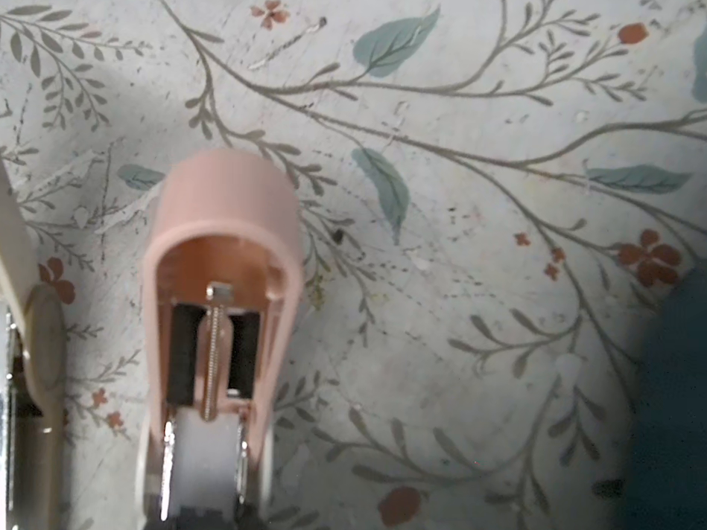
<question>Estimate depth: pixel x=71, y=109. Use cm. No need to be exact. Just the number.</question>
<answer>13</answer>
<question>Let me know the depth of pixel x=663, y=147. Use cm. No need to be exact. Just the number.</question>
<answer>18</answer>
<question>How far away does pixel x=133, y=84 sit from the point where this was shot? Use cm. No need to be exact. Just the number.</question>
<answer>14</answer>
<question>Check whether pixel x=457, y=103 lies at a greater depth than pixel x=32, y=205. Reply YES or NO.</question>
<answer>YES</answer>
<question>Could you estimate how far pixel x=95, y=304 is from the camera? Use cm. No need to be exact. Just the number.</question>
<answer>12</answer>
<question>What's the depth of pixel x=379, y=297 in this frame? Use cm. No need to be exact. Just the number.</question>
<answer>14</answer>
